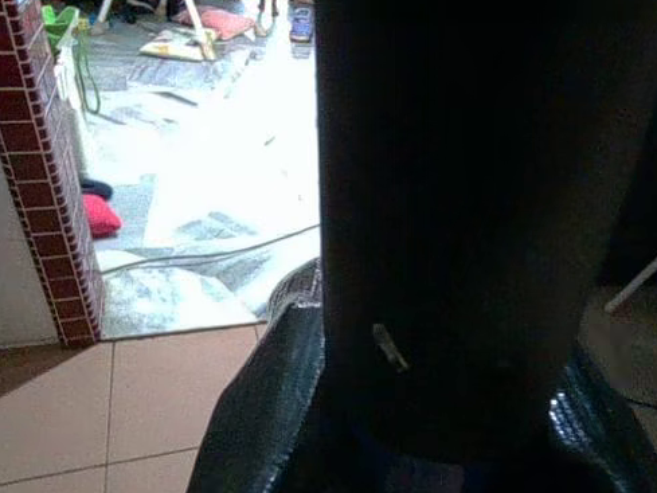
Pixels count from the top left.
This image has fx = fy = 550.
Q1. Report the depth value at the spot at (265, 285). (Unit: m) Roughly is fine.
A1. around 1.29 m

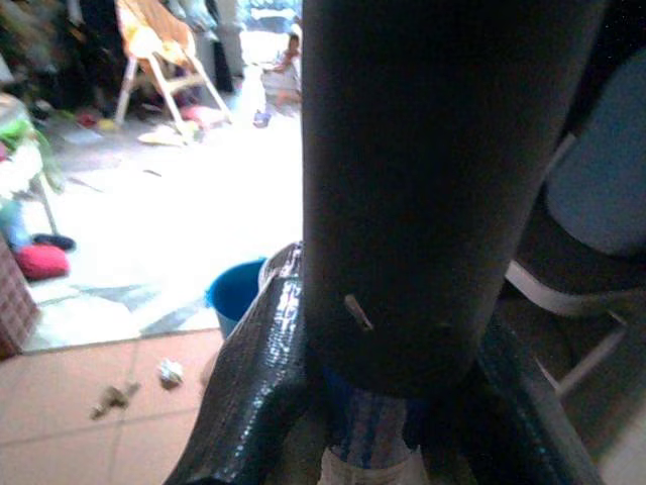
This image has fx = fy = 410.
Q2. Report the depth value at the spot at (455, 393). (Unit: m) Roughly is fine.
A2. around 0.06 m

